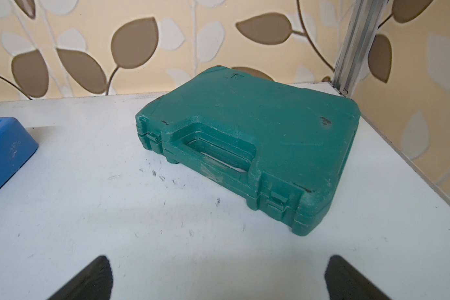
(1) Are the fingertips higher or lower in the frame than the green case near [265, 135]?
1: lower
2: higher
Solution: 1
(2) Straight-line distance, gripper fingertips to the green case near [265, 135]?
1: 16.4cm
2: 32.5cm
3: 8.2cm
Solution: 1
